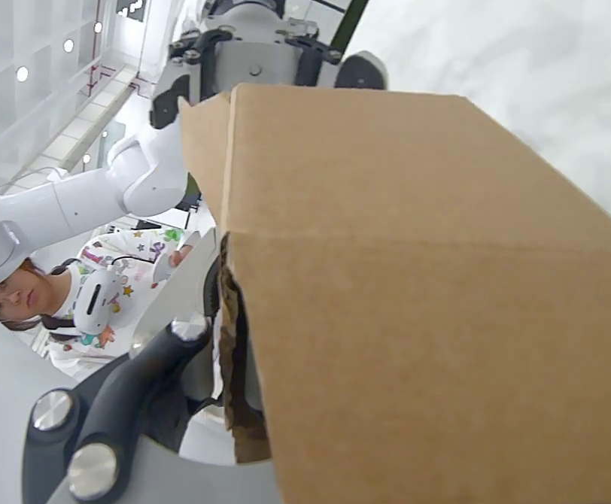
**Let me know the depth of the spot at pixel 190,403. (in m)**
Around 0.083 m.

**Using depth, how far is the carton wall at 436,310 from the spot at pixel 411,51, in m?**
Around 0.404 m.

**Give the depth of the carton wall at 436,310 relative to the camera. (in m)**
Around 0.058 m.

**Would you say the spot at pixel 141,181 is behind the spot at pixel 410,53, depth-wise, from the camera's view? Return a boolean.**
True

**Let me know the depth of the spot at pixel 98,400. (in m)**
Around 0.066 m.

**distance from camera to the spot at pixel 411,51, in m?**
Around 0.380 m.

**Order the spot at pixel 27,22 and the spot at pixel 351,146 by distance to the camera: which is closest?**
The spot at pixel 351,146.

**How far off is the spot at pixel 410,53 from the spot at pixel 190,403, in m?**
Around 0.412 m.

